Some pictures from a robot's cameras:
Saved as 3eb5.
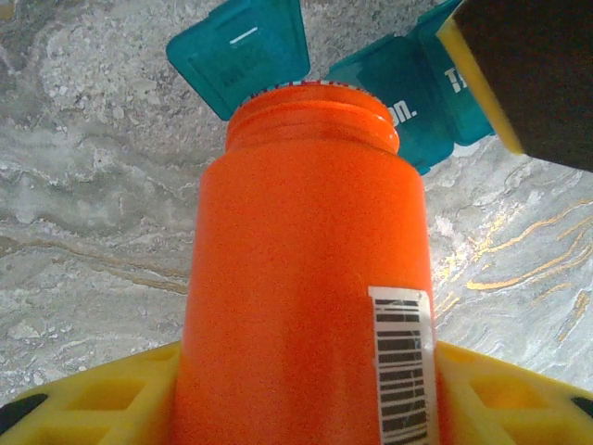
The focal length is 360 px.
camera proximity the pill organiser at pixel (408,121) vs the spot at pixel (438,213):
the pill organiser at pixel (408,121)
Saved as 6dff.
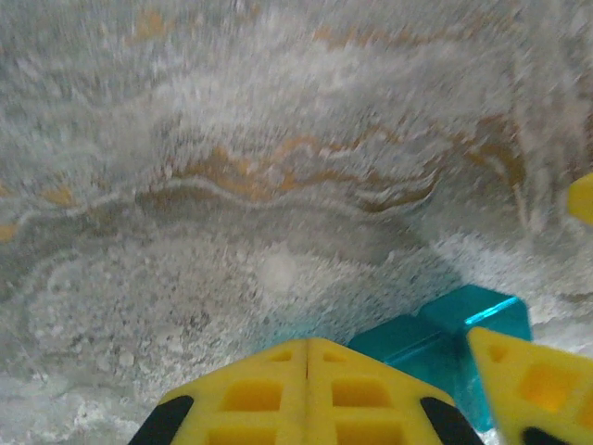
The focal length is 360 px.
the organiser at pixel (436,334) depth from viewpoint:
11.2 cm
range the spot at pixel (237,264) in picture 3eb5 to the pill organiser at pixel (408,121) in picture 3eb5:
7.2 cm
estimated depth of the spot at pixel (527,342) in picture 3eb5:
15.2 cm
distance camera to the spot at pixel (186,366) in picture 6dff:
10.5 cm
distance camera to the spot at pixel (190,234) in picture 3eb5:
13.4 cm
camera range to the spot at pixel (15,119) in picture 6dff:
8.4 cm
